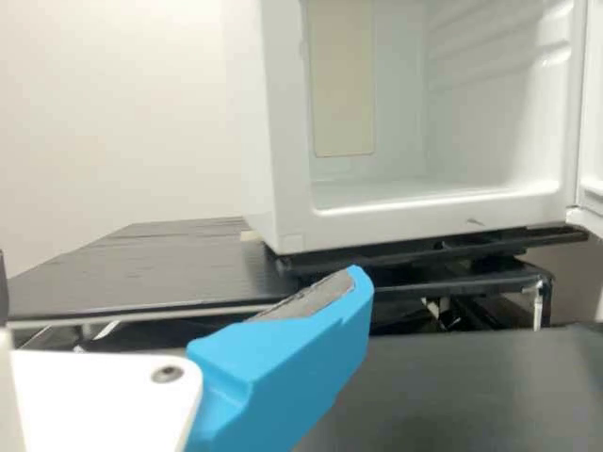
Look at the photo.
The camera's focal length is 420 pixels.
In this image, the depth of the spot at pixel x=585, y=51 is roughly 41.0 cm.
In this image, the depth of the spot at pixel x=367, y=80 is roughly 67.1 cm.
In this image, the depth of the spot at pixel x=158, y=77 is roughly 81.1 cm.
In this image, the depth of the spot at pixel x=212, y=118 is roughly 83.2 cm.
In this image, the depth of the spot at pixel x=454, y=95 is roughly 61.7 cm.
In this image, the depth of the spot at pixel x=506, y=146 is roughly 51.2 cm.
